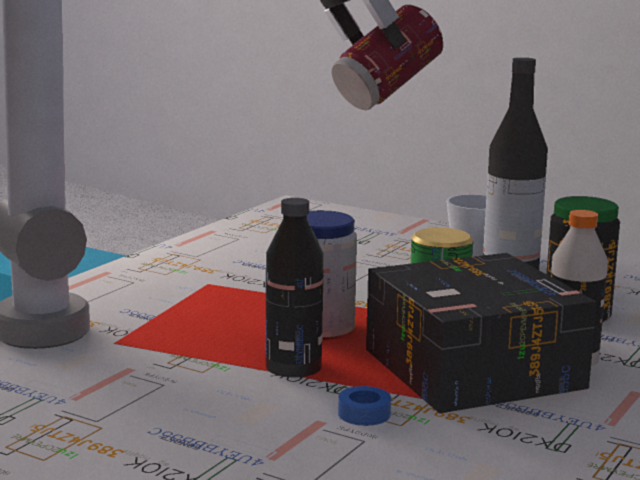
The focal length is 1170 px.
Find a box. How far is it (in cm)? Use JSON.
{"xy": [479, 330], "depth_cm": 117.0}
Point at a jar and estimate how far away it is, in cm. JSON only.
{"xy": [385, 64], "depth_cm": 150.5}
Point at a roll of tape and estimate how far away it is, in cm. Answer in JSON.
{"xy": [364, 405], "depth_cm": 115.3}
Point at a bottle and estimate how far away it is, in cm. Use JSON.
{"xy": [517, 174], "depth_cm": 150.6}
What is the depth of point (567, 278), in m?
1.278
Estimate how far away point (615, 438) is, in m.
1.134
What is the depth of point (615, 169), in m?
3.647
